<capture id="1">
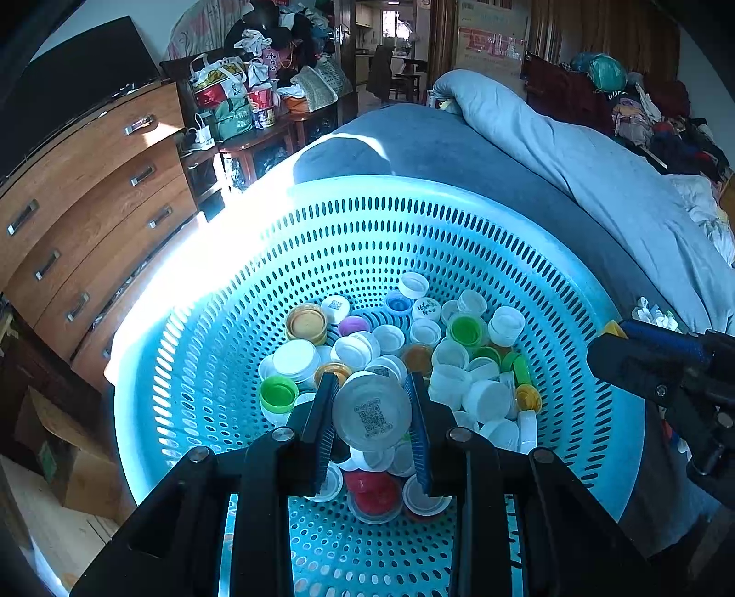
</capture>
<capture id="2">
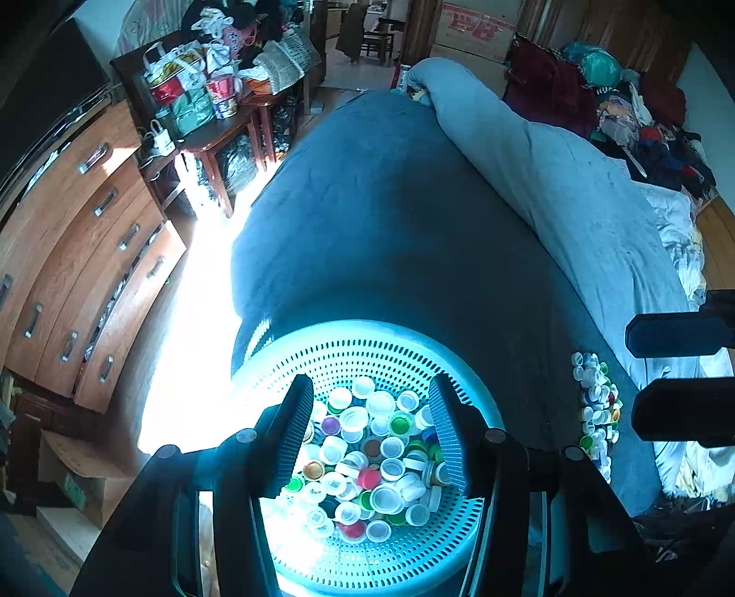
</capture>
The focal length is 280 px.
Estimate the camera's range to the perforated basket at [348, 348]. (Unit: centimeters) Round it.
34 cm.

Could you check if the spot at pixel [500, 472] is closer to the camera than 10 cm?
Yep.

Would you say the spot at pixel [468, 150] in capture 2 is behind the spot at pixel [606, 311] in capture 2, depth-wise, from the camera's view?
Yep.

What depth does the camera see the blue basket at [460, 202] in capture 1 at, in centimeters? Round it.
24 cm.

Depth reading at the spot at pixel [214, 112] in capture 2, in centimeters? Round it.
83 cm.

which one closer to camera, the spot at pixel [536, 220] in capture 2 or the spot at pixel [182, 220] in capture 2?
The spot at pixel [536, 220] in capture 2.

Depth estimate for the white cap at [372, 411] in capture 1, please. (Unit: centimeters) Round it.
10 cm.

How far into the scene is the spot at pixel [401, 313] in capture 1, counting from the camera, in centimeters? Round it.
25 cm.

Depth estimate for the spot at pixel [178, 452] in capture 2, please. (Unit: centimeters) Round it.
7 cm.

